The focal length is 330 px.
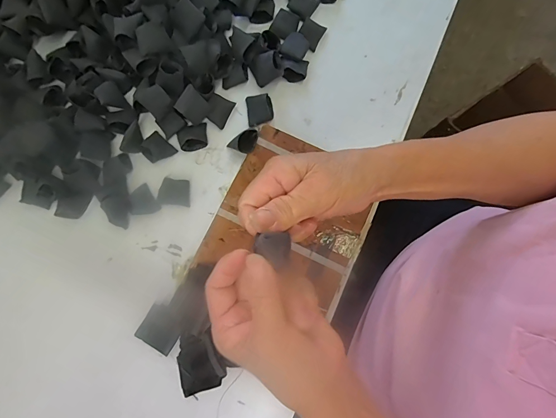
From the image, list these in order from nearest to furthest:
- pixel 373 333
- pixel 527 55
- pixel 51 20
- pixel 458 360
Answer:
pixel 458 360
pixel 373 333
pixel 51 20
pixel 527 55

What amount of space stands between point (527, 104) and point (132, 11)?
950mm

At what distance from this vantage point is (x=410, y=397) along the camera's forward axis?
29.0 centimetres

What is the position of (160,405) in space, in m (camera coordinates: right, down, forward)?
(-0.139, 0.233, 0.396)

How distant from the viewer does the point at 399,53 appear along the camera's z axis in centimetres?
49.8

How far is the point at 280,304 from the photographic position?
206 millimetres

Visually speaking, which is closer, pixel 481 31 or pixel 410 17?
pixel 410 17

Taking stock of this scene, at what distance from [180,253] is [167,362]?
132 mm

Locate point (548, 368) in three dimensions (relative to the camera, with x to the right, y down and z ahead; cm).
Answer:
(15.6, 9.2, 19.2)

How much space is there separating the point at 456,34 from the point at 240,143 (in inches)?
55.35

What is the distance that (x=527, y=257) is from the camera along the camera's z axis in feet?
0.803

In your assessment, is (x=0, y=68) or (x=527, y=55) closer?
(x=0, y=68)

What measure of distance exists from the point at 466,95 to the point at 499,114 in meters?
0.512

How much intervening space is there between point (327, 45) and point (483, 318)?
1.359ft

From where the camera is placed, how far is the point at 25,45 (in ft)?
1.552

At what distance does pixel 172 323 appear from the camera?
0.409 metres

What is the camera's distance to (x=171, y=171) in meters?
0.454

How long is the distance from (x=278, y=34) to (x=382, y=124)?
20.5 cm

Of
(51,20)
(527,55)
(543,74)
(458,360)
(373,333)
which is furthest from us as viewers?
(527,55)

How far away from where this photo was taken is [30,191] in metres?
0.435

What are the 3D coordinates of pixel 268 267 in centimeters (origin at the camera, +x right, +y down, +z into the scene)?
(-0.6, 3.6, 20.7)

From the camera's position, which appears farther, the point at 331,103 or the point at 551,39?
the point at 551,39

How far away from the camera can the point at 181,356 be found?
15.64 inches
